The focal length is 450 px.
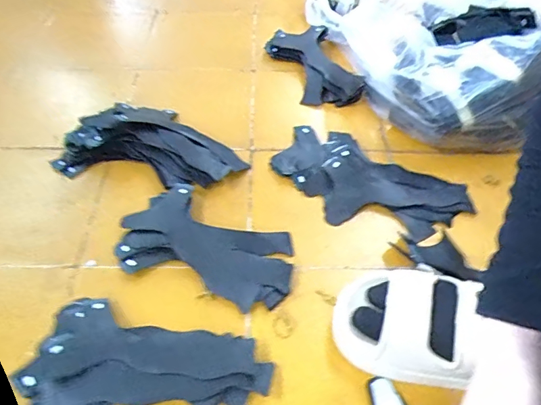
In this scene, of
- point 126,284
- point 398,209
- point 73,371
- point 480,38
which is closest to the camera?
point 73,371

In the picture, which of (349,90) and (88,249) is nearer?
(88,249)

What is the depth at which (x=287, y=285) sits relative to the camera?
506 millimetres

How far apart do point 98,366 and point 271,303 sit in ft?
0.599

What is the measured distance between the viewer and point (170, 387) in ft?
1.383

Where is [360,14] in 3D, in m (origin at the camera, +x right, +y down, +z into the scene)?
(0.154, -0.320, 0.767)

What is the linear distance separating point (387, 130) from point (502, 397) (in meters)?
0.441

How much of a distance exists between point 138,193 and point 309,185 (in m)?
0.225

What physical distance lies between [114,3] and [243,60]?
28.5cm

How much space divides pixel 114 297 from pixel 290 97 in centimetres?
40.9

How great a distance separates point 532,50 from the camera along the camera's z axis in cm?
57.7

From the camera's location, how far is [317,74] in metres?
0.735

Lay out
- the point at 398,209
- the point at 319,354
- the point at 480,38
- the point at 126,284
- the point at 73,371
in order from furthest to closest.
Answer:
the point at 480,38 > the point at 398,209 > the point at 126,284 > the point at 319,354 > the point at 73,371

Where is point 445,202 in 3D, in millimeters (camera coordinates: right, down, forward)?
(228, 0, 584)

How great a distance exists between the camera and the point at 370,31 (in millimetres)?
792

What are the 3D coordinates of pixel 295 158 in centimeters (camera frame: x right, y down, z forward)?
(3.5, -6.1, 62.6)

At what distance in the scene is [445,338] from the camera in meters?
0.407

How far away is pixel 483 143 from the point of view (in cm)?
64.0

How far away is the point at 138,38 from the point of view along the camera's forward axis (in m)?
0.939

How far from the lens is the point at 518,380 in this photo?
30.1cm

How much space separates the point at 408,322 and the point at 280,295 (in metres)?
0.141

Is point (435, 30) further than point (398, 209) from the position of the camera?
Yes

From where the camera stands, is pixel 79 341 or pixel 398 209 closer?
pixel 79 341
